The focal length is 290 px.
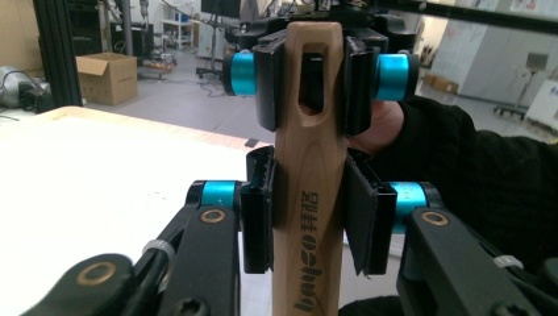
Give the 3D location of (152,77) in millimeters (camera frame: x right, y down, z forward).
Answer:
(-1535, -975, 3430)

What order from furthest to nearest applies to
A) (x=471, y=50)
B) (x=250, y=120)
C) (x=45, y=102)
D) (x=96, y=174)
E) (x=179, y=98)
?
1. (x=471, y=50)
2. (x=179, y=98)
3. (x=250, y=120)
4. (x=45, y=102)
5. (x=96, y=174)

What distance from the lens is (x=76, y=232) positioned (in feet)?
1.028

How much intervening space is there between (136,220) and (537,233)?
43.1cm

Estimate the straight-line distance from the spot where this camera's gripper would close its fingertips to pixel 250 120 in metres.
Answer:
2.510

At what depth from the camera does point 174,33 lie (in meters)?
4.821

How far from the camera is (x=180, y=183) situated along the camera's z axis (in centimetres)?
43.0

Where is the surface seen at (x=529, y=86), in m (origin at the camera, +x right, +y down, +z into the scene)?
(3.204, -0.917, 3.627)

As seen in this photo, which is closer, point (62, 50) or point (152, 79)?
point (62, 50)

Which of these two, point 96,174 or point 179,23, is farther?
point 179,23

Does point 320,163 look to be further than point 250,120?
No

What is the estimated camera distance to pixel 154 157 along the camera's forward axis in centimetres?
48.8

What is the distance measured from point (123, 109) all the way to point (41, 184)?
7.421 feet

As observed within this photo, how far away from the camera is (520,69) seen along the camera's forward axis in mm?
3659

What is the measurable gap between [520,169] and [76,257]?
0.452m

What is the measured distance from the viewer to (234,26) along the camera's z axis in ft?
12.318

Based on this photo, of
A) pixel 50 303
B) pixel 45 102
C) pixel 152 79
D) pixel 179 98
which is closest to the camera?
pixel 50 303

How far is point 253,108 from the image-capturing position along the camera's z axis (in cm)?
292.3

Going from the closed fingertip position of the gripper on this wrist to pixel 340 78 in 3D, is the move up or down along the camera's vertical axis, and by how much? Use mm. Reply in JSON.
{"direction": "up", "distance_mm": 29}

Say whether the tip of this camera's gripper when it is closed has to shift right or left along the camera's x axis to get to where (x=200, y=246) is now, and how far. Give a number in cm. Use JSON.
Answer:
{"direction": "left", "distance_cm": 2.6}

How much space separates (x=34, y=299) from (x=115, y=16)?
12.096 feet

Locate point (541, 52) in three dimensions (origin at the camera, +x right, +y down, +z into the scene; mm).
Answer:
(3249, -1312, 3519)

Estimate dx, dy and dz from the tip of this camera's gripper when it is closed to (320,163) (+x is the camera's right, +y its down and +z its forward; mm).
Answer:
(2, -6, -32)

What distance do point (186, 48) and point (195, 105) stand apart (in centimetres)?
277.2

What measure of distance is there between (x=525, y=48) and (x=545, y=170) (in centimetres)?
458.1

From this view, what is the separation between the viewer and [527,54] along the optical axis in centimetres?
359.1

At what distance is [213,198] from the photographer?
8.3cm
